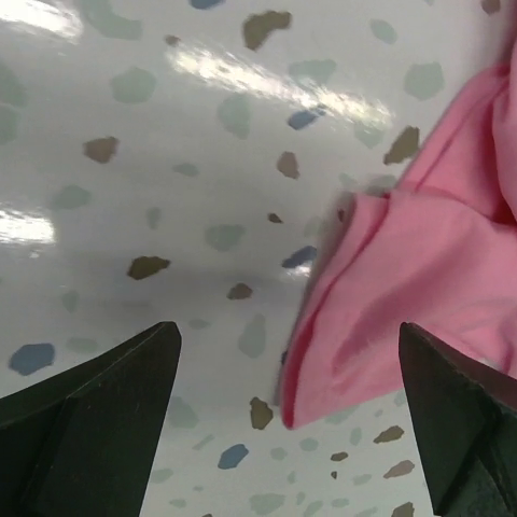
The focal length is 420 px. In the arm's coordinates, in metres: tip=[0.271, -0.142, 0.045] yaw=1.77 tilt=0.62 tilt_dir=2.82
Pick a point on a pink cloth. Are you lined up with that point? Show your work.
Pink cloth: at (505, 245)
Where the gripper would land, going straight down: (262, 294)
Error right in the image ≈ 0.105 m
Error up in the image ≈ 0.020 m
Image right, in the arm's axes = (cos(yaw), sin(yaw)) = (cos(1.77), sin(1.77)) = (-0.198, 0.980)
Image up, in the arm's axes = (-sin(yaw), cos(yaw)) = (-0.980, -0.198)
Move = error right × image right + error up × image up = 0.105 × (-0.198, 0.980) + 0.020 × (-0.980, -0.198) = (-0.040, 0.099) m
Target = tip + move = (0.271, -0.142) + (-0.040, 0.099) = (0.231, -0.043) m
Length of the move = √((-0.040)² + 0.099²) = 0.107 m
Lined up (within 0.02 m)? 0.107 ≥ 0.02, so no
